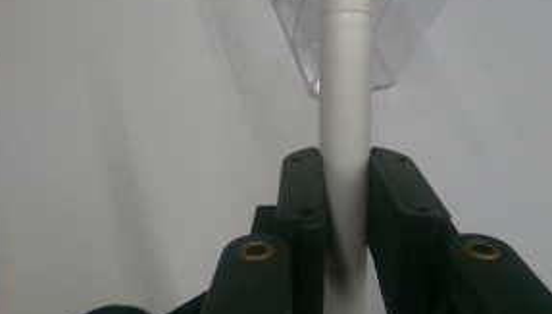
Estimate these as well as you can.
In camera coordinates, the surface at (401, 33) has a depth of 217 mm.
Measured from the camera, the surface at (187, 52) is 257 mm away.
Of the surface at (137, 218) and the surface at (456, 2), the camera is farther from the surface at (456, 2).
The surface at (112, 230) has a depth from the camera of 201 mm.
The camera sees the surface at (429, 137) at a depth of 258 mm.
